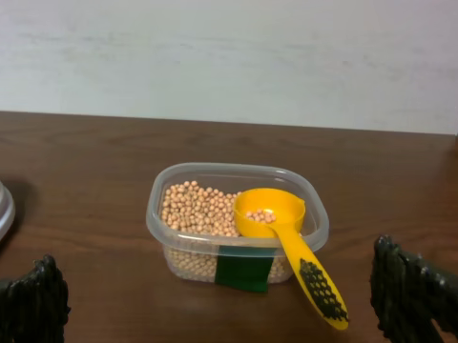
claw tip to the yellow scoop @ 273,200 distance: 22.2 cm
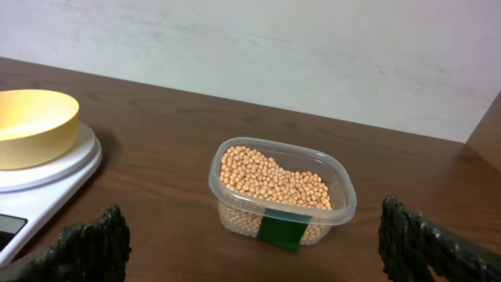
claw tip to the bowl @ 39,112 distance: 35.6 cm
